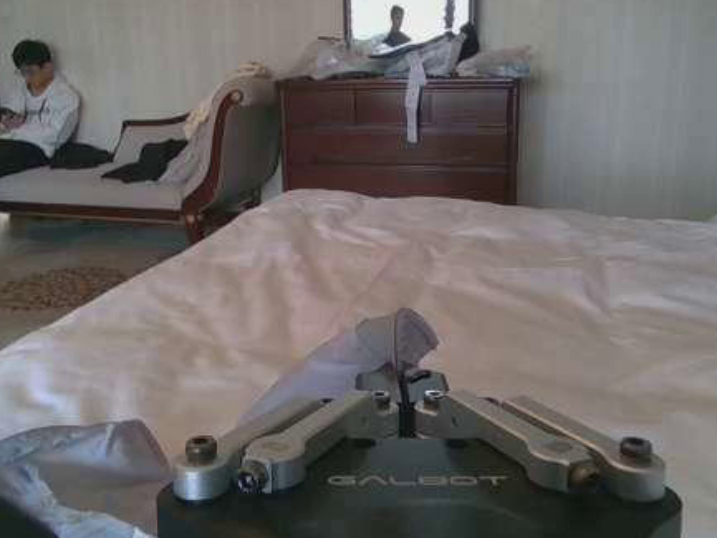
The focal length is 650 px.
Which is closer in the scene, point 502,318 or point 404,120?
point 502,318

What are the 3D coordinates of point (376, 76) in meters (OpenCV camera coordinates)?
(0.088, -0.921, 3.056)

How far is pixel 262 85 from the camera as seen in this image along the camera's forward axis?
307.6 centimetres

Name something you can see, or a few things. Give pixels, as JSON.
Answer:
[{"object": "fabric", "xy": [378, 341]}]

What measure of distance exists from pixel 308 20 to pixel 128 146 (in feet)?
4.347

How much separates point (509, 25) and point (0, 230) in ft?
10.560

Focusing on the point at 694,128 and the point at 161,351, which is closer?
the point at 161,351

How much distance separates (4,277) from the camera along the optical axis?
3.130 metres

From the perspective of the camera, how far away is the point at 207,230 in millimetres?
3363

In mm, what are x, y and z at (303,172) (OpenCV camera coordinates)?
(-275, -488, 3260)

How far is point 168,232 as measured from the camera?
12.630ft

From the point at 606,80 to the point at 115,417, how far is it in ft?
10.340

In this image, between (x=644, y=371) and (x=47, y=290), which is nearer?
(x=644, y=371)

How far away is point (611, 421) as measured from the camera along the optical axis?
64.8cm

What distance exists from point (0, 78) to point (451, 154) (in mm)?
3086

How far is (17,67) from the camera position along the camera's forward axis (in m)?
3.820

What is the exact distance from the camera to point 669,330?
862 millimetres

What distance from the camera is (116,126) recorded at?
4046mm
